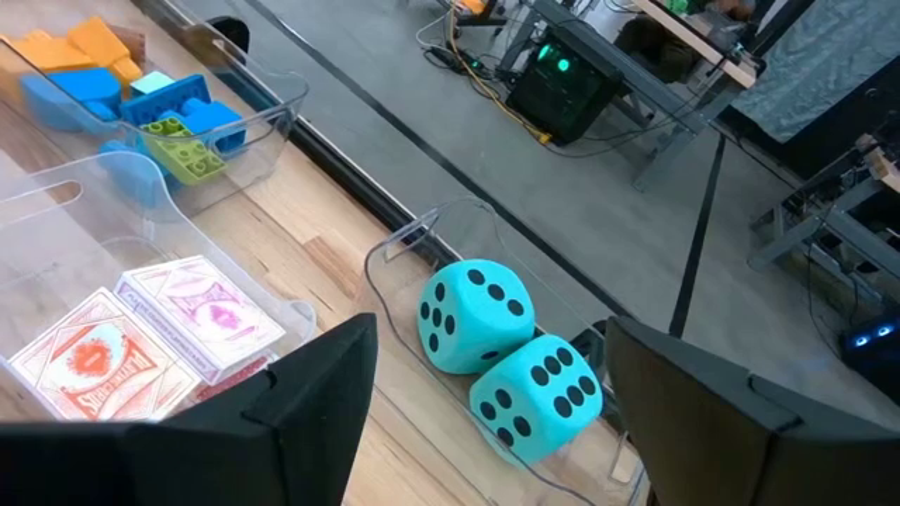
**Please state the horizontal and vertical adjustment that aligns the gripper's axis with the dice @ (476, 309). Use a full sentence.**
The gripper should go 11 mm to the right and 121 mm down.

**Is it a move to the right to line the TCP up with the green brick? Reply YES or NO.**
NO

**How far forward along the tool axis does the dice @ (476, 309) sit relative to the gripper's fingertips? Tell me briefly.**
About 244 mm, forward only.

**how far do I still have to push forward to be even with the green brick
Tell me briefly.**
Close to 288 mm.

